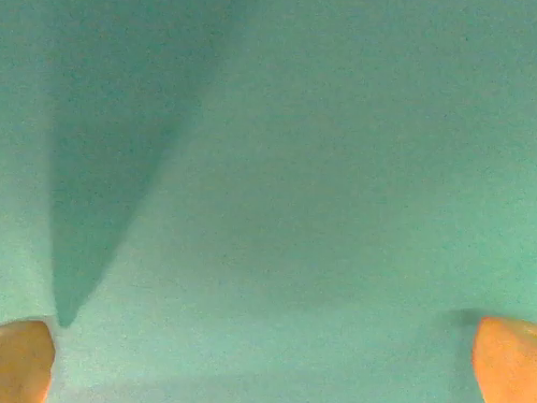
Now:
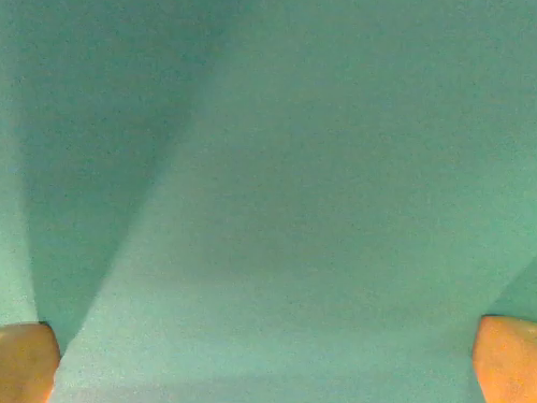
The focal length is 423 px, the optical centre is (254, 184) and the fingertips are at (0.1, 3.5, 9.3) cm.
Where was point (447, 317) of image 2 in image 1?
[441, 316]
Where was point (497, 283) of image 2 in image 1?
[490, 282]
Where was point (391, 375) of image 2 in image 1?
[387, 372]
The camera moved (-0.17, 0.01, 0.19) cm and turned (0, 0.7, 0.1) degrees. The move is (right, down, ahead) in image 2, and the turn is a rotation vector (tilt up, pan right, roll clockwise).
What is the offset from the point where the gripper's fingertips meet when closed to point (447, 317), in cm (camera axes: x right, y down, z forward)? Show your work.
In image 1: (441, 316)
Lens distortion: small
With the camera's turn undone = (441, 316) rotated by (0, -0.7, -0.1) degrees = (435, 315)
Shift in x = 435 - 447 = -12 px
Pixels from centre = 435 - 254 = 181 px
Depth = (focal length · move right - pixels from centre · move ahead) / shift = (423 · (-0.17) - 181 · 0.19) / (-12) = (-71.91 - 34.39) / (-12) = -106.3 / (-12) = 8.9 cm
Right of the camera = (x - centre x) · depth / focal length = (447 - 254) · 8.9 / 423 = 4.1 cm
Down from the camera = (y - centre y) · depth / focal length = (317 - 184) · 8.9 / 423 = 2.8 cm
From the fingertips = (right, down, depth) - fingertips = (4.1, 2.8, 8.9) - (0.1, 3.5, 9.3) = (4.0, -0.7, -0.4) cm
Between the fingers? maybe
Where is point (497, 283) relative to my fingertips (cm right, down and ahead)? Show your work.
In image 1: (490, 282)
Lens distortion: small
With the camera's turn undone = (490, 282) rotated by (0, -0.7, -0.1) degrees = (483, 281)
Shift in x = 483 - 497 = -14 px
Pixels from centre = 483 - 254 = 229 px
Depth = (focal length · move right - pixels from centre · move ahead) / shift = (423 · (-0.17) - 229 · 0.19) / (-14) = (-71.91 - 43.51) / (-14) = -115.42 / (-14) = 8.2 cm
Right of the camera = (x - centre x) · depth / focal length = (497 - 254) · 8.2 / 423 = 4.7 cm
Down from the camera = (y - centre y) · depth / focal length = (283 - 184) · 8.2 / 423 = 1.9 cm
From the fingertips = (right, down, depth) - fingertips = (4.7, 1.9, 8.2) - (0.1, 3.5, 9.3) = (4.6, -1.6, -1.1) cm
Between the fingers? no
